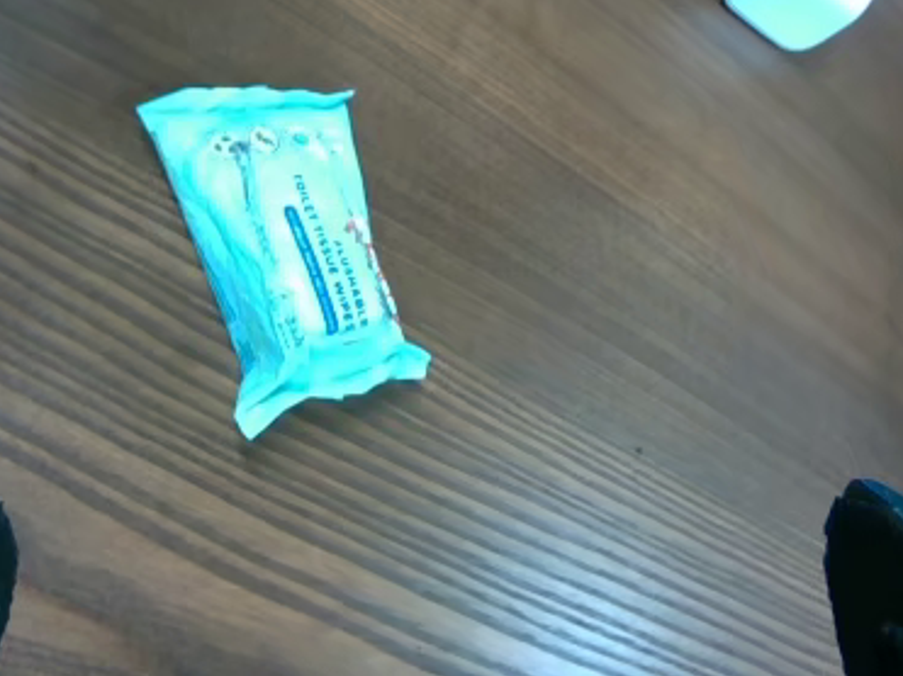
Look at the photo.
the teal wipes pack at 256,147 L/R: left
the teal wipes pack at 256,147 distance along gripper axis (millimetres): 201
